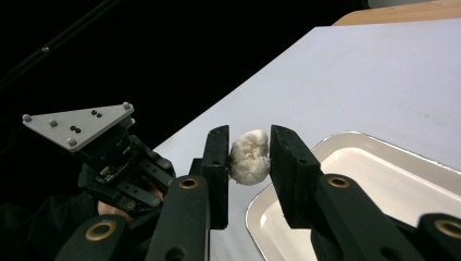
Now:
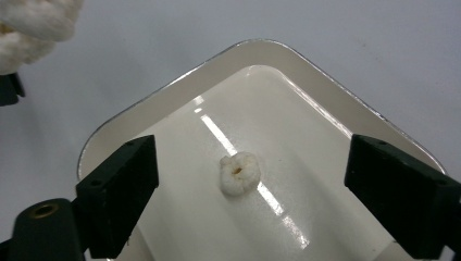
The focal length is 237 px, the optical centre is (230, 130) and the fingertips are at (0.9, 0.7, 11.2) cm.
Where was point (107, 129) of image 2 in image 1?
[258, 199]
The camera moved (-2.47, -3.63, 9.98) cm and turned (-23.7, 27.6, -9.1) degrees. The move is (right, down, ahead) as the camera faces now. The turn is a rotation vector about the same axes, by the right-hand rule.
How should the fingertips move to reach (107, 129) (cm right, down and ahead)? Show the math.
In image 1: (258, 199)
Lens distortion: small
With the camera's turn undone = (258, 199) rotated by (23.7, -27.6, 9.1) degrees = (136, 93)
Shift in y = 93 - 129 = -36 px
Pixels from centre = 93 - 130 = -37 px
Depth = (focal length * move down - pixels from centre * move ahead) / shift = (237 * (-3.63) - (-37) * 9.98) / (-36) = (-860.31 - (-369.26)) / (-36) = -491.05 / (-36) = 13.6 cm
Right of the camera = (x - centre x) * depth / focal length = (107 - 230) * 13.6 / 237 = -7.1 cm
Down from the camera = (y - centre y) * depth / focal length = (129 - 130) * 13.6 / 237 = -0.1 cm
Offset = (right, down, depth) - fingertips = (-7.1, -0.1, 13.6) - (0.9, 0.7, 11.2) = (-8.0, -0.8, 2.4) cm
Is that point where the fingertips would close? no
